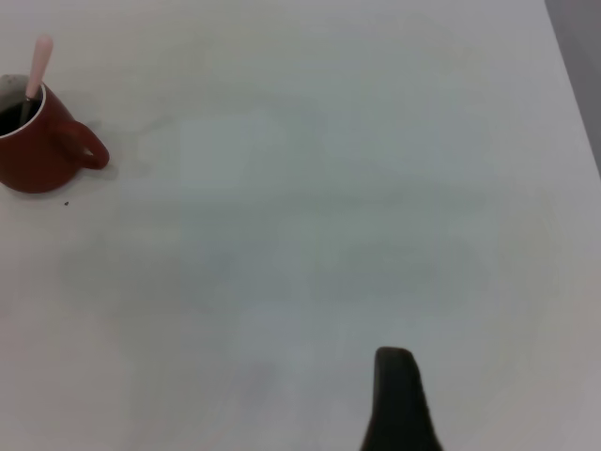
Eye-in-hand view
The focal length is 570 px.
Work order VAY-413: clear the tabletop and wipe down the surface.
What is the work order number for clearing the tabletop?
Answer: The work order number is VAY-413.
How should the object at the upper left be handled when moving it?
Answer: Keep it upright and grip it gently so that nothing inside tips or falls out.
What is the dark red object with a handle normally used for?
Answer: Holding drinks
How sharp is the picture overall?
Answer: Slightly soft and grainy
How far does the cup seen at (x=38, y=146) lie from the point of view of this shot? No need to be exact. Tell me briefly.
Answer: Its depth is about 0.52m.
